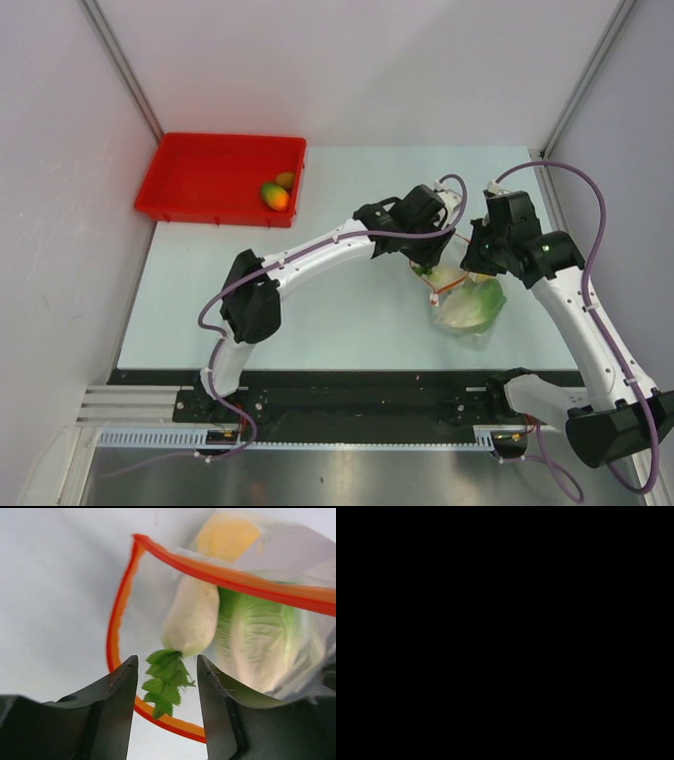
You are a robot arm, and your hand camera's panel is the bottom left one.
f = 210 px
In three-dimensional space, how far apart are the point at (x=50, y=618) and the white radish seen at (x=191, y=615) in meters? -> 0.184
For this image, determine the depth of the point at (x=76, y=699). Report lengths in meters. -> 0.072
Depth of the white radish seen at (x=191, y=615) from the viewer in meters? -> 0.188
